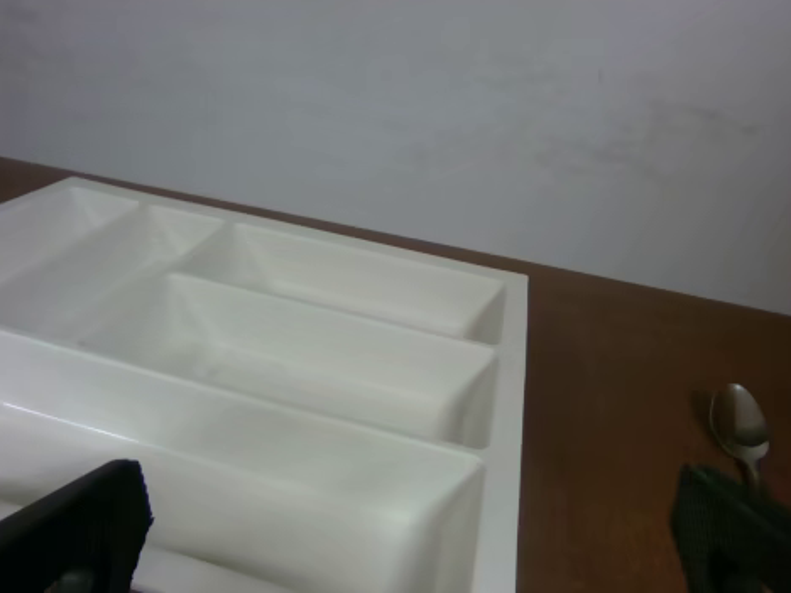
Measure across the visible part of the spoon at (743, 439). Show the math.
Actual size ≈ 3.4 cm
Edge pixels: (728, 450), (766, 425)
Apparent size = √((766 − 728)² + (450 − 425)²) = 45 px
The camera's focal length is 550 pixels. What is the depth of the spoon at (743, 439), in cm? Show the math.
Depth = focal length × actual size ÷ apparent size = 550 × 3.4 ÷ 45 = 41.6 cm
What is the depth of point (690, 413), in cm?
41.8
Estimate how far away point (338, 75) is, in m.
0.56
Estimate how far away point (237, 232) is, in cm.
48.3
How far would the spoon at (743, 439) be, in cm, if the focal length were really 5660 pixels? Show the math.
Depth = focal length × actual size ÷ apparent size = 5660 × 3.4 ÷ 45 = 427.6 cm
